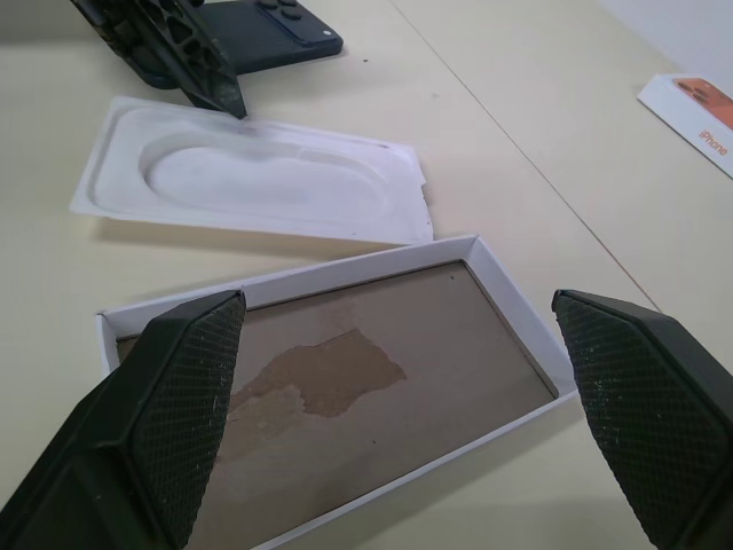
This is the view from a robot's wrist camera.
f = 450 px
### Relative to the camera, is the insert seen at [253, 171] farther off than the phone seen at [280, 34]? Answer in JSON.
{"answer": false}

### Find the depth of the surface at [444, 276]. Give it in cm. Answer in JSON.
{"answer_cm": 24.5}

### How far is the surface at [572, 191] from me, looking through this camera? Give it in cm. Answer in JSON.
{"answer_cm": 32.0}

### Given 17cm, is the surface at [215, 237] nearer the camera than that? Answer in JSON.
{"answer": false}

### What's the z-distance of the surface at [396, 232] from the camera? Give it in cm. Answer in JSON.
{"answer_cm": 24.3}

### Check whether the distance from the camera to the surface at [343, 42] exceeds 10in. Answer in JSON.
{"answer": true}

